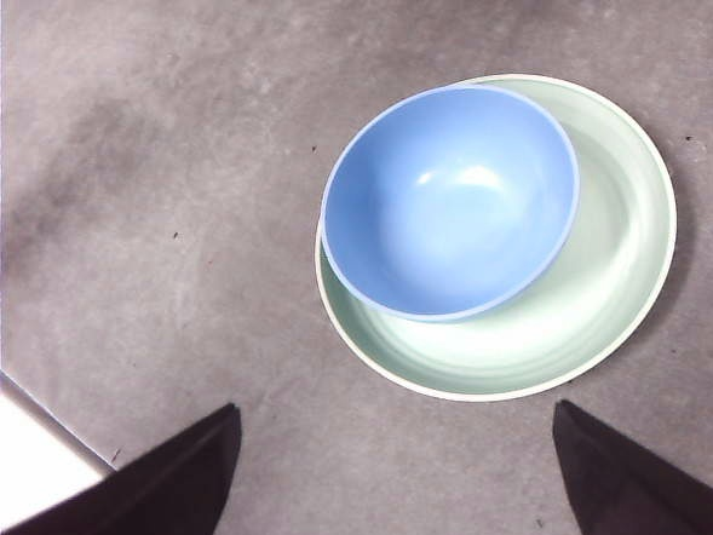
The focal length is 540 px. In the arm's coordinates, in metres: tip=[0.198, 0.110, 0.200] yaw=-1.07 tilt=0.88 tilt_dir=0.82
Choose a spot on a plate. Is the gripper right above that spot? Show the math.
Plate: at (605, 278)
Where the gripper would land: (520, 493)
Gap right in the image: about 0.056 m
Gap up in the image: about 0.106 m
Image right, in the arm's axes = (cos(yaw), sin(yaw)) = (cos(-1.07), sin(-1.07)) = (0.480, -0.877)
Image up, in the arm's axes = (-sin(yaw), cos(yaw)) = (0.877, 0.480)
Move = gap right * image right + gap up * image up = 0.056 * (0.480, -0.877) + 0.106 * (0.877, 0.480) = (0.120, 0.002) m
New position = tip + move = (0.198, 0.110) + (0.120, 0.002) = (0.318, 0.112) m
Length of the move = sqrt(0.120^2 + 0.002^2) = 0.120 m
Lined up (within 0.02 m)? 0.120 >= 0.02, so no
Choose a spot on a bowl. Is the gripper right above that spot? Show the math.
Bowl: at (448, 200)
Where the gripper would land: (520, 493)
Gap right in the image: about -0.027 m
Gap up in the image: about 0.173 m
Image right, in the arm's axes = (cos(yaw), sin(yaw)) = (cos(-1.07), sin(-1.07)) = (0.480, -0.877)
Image up, in the arm's axes = (-sin(yaw), cos(yaw)) = (0.877, 0.480)
Move = gap right * image right + gap up * image up = -0.027 * (0.480, -0.877) + 0.173 * (0.877, 0.480) = (0.139, 0.107) m
New position = tip + move = (0.198, 0.110) + (0.139, 0.107) = (0.337, 0.217) m
Length of the move = sqrt(0.139^2 + 0.107^2) = 0.175 m
Lined up (within 0.02 m)? 0.175 >= 0.02, so no
